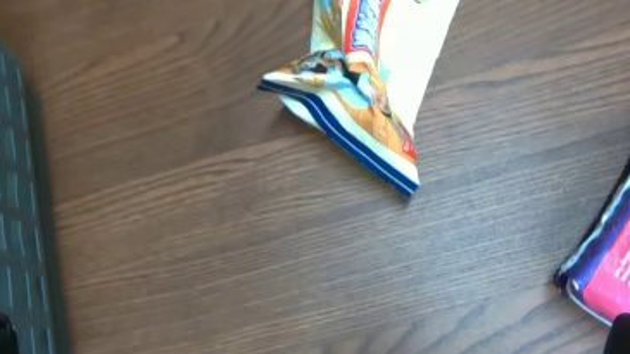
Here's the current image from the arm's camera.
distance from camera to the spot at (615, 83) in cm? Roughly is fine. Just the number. 42
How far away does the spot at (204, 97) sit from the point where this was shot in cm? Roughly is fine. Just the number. 47
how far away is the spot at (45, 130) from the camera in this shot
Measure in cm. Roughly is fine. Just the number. 48
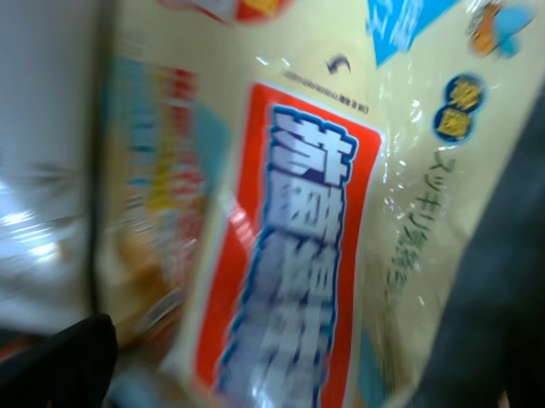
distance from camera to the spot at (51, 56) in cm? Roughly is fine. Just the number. 9
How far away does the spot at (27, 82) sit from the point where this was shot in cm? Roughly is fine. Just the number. 9
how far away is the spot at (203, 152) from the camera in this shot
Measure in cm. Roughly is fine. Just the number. 12
